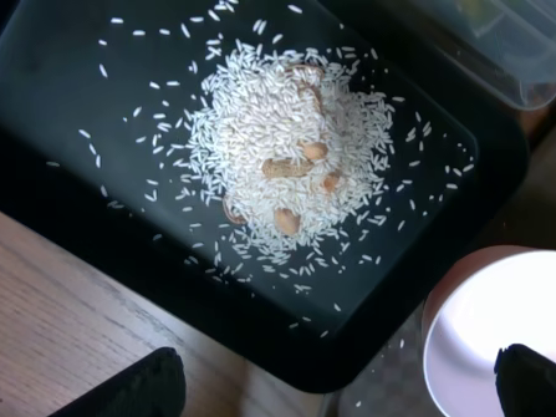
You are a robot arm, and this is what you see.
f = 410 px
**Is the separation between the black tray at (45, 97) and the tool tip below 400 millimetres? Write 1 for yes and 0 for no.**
1

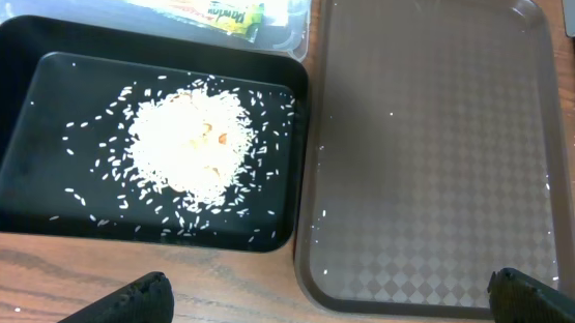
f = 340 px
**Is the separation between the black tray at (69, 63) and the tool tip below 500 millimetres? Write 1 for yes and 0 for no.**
1

